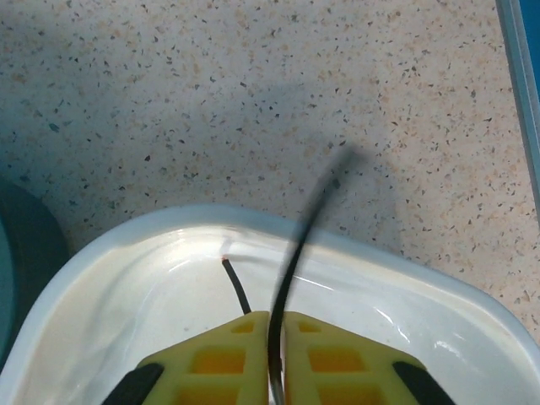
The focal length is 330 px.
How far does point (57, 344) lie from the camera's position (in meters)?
0.09

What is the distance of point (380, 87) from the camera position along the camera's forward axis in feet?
0.57

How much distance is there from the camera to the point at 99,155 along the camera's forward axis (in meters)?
0.15

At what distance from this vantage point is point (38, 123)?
0.491 feet

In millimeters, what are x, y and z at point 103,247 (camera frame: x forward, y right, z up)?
(87, -45, -11)

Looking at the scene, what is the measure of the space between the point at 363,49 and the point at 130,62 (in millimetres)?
119

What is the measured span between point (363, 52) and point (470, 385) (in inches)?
6.34

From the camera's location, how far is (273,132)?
0.539ft

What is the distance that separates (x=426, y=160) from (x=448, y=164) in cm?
1.3

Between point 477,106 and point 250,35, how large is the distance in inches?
5.09

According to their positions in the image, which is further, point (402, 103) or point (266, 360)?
point (402, 103)

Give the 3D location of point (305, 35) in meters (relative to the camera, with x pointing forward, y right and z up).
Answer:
(0.171, 0.018, 0.089)

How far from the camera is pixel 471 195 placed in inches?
6.93

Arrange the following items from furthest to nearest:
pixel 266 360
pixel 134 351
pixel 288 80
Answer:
pixel 288 80
pixel 134 351
pixel 266 360

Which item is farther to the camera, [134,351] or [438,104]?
[438,104]

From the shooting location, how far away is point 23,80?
0.493ft

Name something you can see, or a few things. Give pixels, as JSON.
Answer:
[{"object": "black cable", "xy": [305, 223]}]

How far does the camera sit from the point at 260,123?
0.537 feet
